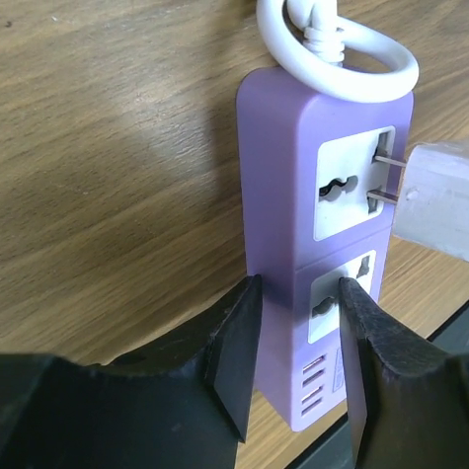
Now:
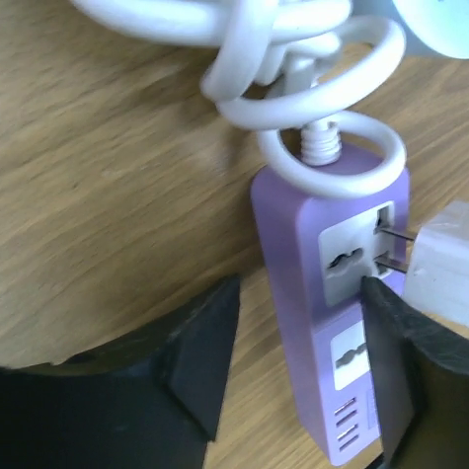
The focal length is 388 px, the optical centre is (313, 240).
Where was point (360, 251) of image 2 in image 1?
[355, 179]
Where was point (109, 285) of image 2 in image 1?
[46, 181]
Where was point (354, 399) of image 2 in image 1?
[323, 357]
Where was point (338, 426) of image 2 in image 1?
[304, 385]
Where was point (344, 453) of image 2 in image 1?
[305, 418]
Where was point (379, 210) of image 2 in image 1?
[380, 135]
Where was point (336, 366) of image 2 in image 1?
[312, 314]
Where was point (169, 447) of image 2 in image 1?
on the gripper
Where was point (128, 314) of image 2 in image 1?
[69, 225]
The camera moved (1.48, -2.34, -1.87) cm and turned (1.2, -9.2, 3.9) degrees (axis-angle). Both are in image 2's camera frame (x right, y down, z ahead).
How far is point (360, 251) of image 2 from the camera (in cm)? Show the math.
Same point in image 1: (355, 179)
Lens distortion: small
Without the rotation = (355, 179) rotated by (-1.2, 9.2, -3.9) degrees = (415, 181)
Shift in y = 181 - 251 = -70 px
Pixels from centre = 181 - 240 = -59 px
Depth = (focal length * move down - pixels from centre * move ahead) / shift = (388 * (-2.34) - (-59) * (-1.87)) / (-70) = (-907.92 - 110.33) / (-70) = -1018.25 / (-70) = 14.5 cm
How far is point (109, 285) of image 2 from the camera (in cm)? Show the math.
Same point in image 1: (46, 181)
Lens distortion: small
Without the rotation = (46, 181) rotated by (-1.2, 9.2, -3.9) degrees = (127, 209)
Shift in y = 209 - 285 = -76 px
Pixels from centre = 209 - 240 = -31 px
Depth = (focal length * move down - pixels from centre * move ahead) / shift = (388 * (-2.34) - (-31) * (-1.87)) / (-76) = (-907.92 - 57.97) / (-76) = -965.89 / (-76) = 12.7 cm
